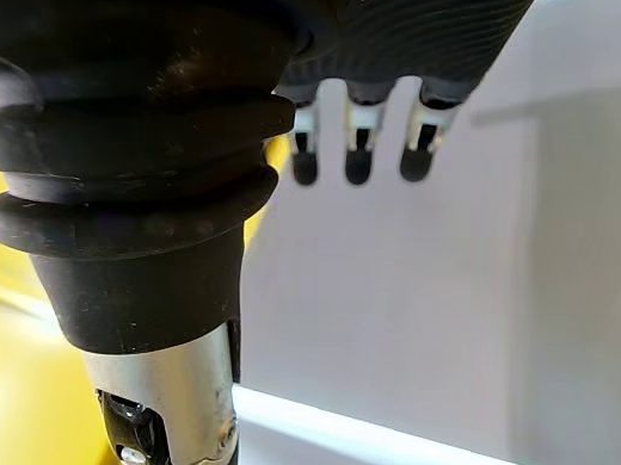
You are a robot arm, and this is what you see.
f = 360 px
how far away is pixel [266, 117] from the camera in this shot
Answer in cm. Return JSON.
Answer: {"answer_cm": 6}
Which is the closer of the two, pixel [198, 435] or pixel [444, 420]? Return JSON.
Answer: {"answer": "pixel [198, 435]"}
Which is the more distant of pixel [128, 284] and pixel [321, 61]? Return JSON.
Answer: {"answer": "pixel [321, 61]"}
Find the distance between pixel [452, 13] and the camera. Answer in cm. Return JSON.
Answer: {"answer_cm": 8}
Pixel [233, 359] is how far from the camera, in cm? Return JSON.
Answer: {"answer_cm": 8}
